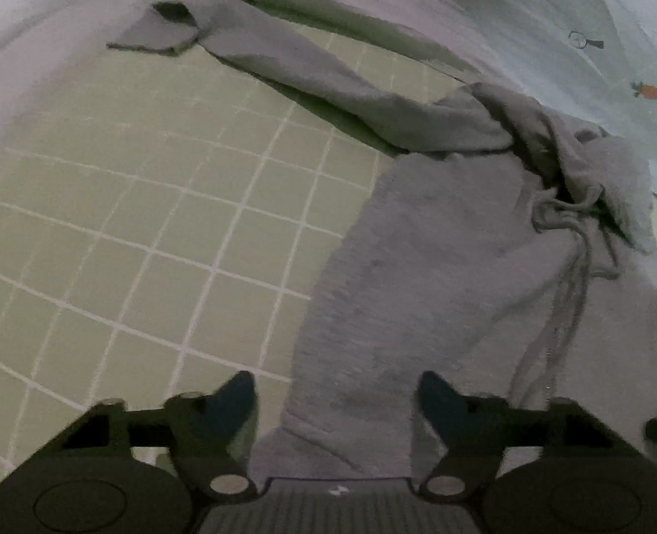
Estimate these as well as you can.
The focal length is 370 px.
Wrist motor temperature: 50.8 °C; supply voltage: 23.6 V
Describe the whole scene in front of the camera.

A grey hooded garment with drawstrings lies crumpled on a pale green surface patterned with white grid lines. Light-coloured fabric with small printed pictures is bunched along the top. A dark two-fingered gripper reaches in from the bottom edge.

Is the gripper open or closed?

It is open.

Let me know whether the point @ (142,209) is farther from the camera than 58 cm. (Y/N)

N

Let me know the depth of the spot at (584,393). [cm]

21.1 cm

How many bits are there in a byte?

Eight bits

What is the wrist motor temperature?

50.8 °C

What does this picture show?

It shows a grey garment with drawstrings spread on a green and white checked cloth, with a dark gripper in the foreground.

